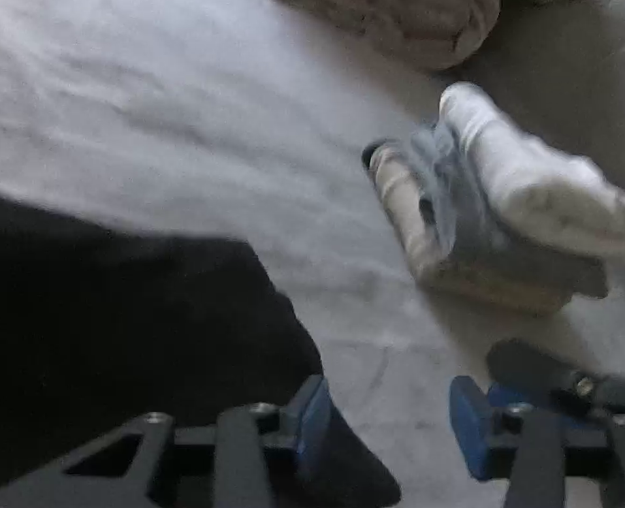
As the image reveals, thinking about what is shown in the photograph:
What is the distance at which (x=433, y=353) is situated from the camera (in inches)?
12.73

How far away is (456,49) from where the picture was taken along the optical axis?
0.90 m

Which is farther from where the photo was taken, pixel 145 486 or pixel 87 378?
pixel 87 378

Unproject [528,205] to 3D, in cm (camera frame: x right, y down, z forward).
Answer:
(15.4, -3.6, 32.7)

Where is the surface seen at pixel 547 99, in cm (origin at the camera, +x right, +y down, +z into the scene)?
(44.8, -30.8, 83.9)

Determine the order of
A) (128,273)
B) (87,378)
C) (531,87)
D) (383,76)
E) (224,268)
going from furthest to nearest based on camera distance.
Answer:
(531,87), (383,76), (224,268), (128,273), (87,378)

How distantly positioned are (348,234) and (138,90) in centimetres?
20.2

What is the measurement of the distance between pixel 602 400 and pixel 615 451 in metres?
0.07

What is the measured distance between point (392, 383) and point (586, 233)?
0.712 feet

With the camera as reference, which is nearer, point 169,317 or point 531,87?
point 169,317

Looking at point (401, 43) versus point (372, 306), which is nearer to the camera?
point (372, 306)

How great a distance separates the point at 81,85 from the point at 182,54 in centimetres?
14.2

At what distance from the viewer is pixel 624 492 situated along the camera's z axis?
61mm

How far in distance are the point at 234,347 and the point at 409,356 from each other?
0.14 meters

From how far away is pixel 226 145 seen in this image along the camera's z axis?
1.199 ft

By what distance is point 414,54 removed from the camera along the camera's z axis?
35.24 inches

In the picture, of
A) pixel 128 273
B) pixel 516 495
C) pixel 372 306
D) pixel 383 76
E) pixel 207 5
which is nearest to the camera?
pixel 516 495

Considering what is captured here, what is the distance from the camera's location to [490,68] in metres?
0.95

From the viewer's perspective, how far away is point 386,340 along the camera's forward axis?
12.10 inches

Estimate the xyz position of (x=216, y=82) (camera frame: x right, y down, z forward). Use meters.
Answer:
(-0.092, -0.158, 0.429)

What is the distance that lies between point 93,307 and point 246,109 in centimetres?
28.4

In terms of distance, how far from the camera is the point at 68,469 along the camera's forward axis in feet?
0.24

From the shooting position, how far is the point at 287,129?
0.44m
